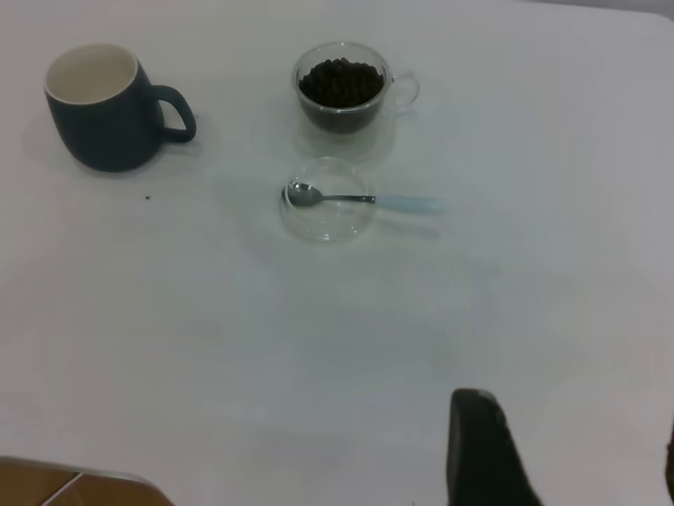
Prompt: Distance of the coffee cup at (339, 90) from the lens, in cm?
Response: 55.6

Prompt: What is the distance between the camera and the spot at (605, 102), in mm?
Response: 622

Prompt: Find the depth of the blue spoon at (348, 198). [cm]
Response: 56.7

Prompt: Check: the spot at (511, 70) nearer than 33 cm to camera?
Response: no

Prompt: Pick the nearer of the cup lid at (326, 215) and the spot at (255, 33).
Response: cup lid at (326, 215)

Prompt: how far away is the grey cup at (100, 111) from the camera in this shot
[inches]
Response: 21.0

